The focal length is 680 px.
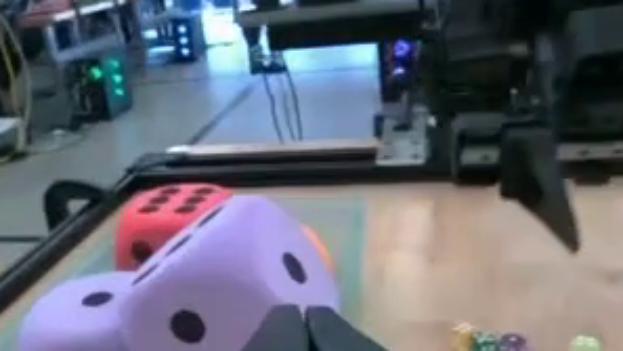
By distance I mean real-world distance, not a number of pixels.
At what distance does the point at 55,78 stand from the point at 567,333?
441.9 cm

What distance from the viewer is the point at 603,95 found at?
45.2 cm

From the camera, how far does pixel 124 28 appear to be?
199.19 inches

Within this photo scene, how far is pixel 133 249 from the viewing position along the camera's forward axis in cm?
47.7

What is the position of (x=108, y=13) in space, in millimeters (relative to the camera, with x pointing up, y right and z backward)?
(1202, -1524, -4984)

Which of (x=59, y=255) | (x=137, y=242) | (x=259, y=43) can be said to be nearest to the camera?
(x=137, y=242)

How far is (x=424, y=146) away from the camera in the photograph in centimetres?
77.9

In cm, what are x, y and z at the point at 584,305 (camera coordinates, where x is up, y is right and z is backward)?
(-8.9, 18.4, -47.9)

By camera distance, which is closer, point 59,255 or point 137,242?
point 137,242

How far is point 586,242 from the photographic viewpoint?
570 millimetres

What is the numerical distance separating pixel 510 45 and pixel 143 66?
4.938m

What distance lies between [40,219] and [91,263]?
2680mm

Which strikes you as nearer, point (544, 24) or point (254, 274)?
point (254, 274)

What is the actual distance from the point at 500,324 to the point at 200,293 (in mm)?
249

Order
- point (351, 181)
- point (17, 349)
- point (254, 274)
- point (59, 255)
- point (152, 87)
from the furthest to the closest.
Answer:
point (152, 87) > point (351, 181) > point (59, 255) > point (17, 349) > point (254, 274)

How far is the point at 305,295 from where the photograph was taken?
0.314m

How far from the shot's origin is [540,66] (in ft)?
1.641

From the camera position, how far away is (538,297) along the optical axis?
49.5cm

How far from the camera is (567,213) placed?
16.51 inches

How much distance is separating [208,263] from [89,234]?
1.355ft

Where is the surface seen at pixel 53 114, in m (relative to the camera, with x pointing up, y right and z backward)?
(0.408, -1.731, -4.407)

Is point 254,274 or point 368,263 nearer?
point 254,274

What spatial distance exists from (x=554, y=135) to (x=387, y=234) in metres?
0.200
